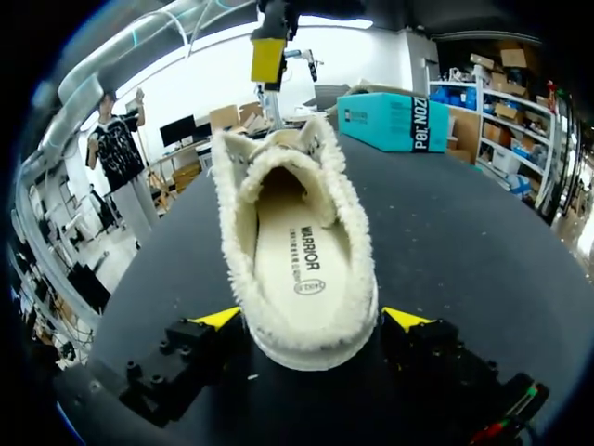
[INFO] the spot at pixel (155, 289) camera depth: 14.5 centimetres
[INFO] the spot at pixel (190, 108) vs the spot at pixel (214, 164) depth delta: 215.7 centimetres
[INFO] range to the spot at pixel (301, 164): 11.2 centimetres
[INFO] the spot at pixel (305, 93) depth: 259.8 centimetres
